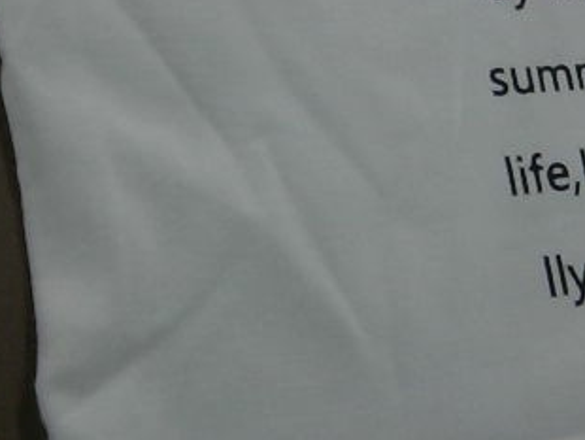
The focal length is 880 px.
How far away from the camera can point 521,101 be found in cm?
19.9

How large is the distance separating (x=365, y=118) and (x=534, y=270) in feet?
0.165

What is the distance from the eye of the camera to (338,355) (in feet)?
0.573

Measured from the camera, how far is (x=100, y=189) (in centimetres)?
16.1

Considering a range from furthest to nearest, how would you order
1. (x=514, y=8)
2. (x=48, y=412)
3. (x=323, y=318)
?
(x=514, y=8) > (x=323, y=318) > (x=48, y=412)

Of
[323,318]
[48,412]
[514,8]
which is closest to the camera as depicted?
[48,412]

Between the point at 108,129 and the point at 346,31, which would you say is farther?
the point at 346,31

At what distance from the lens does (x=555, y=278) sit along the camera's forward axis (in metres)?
0.197

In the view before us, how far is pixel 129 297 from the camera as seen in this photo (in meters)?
0.160

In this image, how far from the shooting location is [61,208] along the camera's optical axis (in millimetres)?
158

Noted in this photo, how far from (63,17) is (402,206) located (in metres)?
0.078

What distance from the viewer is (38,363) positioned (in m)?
0.154

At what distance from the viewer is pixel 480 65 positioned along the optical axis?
0.642ft

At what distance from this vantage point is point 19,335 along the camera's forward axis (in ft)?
0.505

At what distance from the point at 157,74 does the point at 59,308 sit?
0.156 feet

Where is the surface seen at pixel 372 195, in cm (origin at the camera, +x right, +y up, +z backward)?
(1.6, 0.5, -18.2)

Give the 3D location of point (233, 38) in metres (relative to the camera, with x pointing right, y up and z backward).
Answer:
(-0.012, 0.036, -0.174)

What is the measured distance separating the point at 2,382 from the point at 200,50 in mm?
72

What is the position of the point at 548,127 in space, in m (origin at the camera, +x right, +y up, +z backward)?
(0.058, 0.021, -0.201)

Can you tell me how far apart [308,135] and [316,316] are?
0.118 feet

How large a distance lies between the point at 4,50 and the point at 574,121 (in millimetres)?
127

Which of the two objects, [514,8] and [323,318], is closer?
[323,318]
